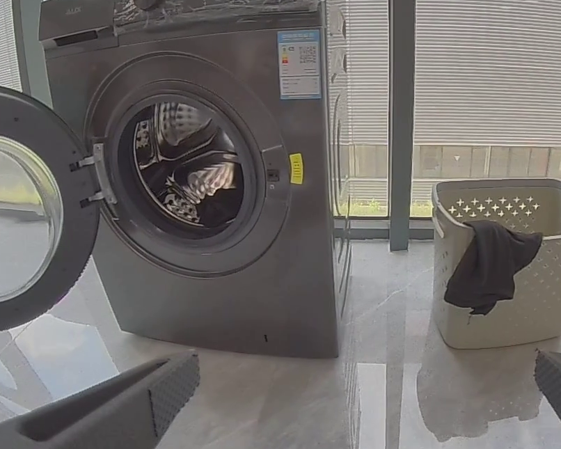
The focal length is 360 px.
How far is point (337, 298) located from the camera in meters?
0.775

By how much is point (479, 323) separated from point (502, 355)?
124 millimetres

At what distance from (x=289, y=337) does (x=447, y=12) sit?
107.0 cm

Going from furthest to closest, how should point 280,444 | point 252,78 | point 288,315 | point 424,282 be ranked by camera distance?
point 424,282 > point 288,315 > point 280,444 > point 252,78

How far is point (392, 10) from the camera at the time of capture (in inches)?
34.80

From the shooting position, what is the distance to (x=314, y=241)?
0.687 meters

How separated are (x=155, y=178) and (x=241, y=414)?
1.747 feet

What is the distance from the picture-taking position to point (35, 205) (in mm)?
661

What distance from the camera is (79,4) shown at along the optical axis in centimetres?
59.2

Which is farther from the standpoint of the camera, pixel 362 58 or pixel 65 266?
pixel 362 58

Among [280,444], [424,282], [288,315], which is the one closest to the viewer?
[280,444]

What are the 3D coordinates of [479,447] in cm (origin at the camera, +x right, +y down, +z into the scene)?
(35.4, 44.2, 57.4)

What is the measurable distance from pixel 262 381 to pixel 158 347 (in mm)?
307

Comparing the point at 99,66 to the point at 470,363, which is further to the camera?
the point at 470,363

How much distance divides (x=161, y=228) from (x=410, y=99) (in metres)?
0.773

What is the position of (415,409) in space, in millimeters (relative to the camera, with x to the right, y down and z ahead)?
(264, 396, 687)

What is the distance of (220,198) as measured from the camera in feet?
2.520

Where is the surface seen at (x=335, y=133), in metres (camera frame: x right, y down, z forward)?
(0.103, -0.173, 0.670)

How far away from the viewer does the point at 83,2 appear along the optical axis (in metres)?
0.589

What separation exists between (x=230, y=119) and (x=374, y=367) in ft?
2.064

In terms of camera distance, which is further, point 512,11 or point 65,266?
point 512,11

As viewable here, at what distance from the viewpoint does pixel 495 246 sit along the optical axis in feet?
1.961

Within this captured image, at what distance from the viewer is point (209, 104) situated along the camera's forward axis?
624 millimetres
